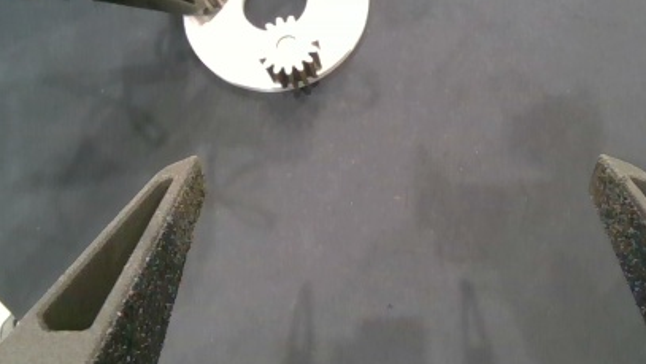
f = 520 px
<question>How far does the camera sit from the surface at (x=616, y=34) in meters?</question>
<answer>0.346 meters</answer>
<question>Tell me the distance from the viewpoint to the surface at (x=410, y=167). Give it in meters.</question>
<answer>0.344 meters</answer>
<question>How far is the surface at (x=516, y=202) from where the picture was taken in meters?</question>
<answer>0.328 meters</answer>
